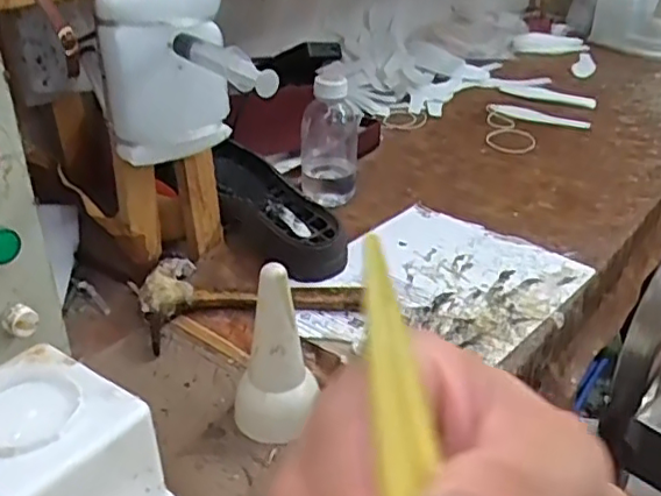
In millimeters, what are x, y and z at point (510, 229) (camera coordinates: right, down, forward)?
(220, -22, 848)

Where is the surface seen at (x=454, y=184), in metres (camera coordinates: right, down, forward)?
(0.174, -0.089, 0.976)

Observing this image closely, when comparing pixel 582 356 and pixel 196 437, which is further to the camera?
pixel 582 356

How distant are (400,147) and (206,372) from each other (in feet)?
1.861

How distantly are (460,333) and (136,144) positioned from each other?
13.71 inches

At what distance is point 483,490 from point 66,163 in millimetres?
820

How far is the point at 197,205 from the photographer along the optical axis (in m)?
0.745

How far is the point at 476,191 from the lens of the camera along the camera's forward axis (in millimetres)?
955

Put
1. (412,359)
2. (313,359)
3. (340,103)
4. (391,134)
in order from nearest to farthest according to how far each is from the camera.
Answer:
1. (412,359)
2. (313,359)
3. (340,103)
4. (391,134)

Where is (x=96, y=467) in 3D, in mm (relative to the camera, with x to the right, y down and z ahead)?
(-134, 126, 398)

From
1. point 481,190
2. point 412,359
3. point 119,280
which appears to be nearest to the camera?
point 412,359

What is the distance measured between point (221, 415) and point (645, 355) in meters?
0.333

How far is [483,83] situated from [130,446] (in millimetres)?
1128

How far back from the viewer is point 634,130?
113.4 centimetres

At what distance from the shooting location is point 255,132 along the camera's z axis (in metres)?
1.027

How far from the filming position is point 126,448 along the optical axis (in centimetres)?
41.2

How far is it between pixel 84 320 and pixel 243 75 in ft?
1.007

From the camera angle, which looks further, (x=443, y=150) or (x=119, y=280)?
(x=443, y=150)

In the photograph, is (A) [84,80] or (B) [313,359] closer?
(B) [313,359]

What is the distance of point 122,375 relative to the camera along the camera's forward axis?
61.1 cm

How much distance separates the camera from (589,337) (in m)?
0.777

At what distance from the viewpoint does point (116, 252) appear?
72.9 cm

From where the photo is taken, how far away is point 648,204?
0.907 m
